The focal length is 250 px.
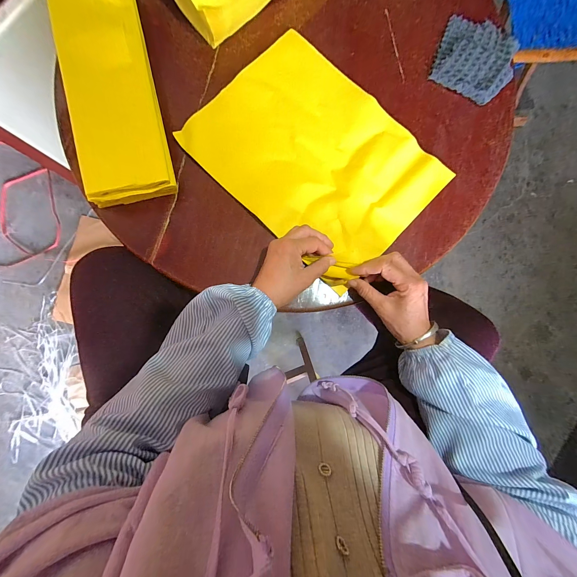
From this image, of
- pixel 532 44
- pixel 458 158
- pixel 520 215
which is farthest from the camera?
pixel 520 215

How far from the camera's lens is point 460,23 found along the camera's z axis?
1.414 feet

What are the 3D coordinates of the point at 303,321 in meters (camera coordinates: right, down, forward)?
(0.054, 0.119, 0.914)

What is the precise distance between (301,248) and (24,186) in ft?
3.637

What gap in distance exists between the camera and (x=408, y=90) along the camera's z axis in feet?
1.391

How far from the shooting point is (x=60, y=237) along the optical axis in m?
0.887

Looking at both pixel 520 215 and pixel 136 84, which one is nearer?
pixel 136 84

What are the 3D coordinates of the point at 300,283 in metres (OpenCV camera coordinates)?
(0.016, -0.007, 0.337)

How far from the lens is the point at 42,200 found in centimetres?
89.3

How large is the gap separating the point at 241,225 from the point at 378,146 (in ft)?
0.816

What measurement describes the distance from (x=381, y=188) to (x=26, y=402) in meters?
1.216

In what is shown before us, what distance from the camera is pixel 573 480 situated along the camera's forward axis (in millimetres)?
908

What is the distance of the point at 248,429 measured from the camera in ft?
0.718

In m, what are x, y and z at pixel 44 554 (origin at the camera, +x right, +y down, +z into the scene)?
(-0.140, 0.153, 0.146)

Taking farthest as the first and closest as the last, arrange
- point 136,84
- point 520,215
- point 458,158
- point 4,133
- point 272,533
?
point 520,215, point 4,133, point 458,158, point 136,84, point 272,533

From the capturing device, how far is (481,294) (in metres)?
0.946

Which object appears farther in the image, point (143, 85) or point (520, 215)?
point (520, 215)

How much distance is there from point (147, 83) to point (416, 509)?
1.898 feet

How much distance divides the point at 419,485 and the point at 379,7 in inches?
26.50

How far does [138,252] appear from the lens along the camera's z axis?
38.6 cm

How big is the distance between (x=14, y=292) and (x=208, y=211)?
3.035 feet

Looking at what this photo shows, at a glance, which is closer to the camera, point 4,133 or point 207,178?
point 207,178

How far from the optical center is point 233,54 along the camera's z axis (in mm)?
412
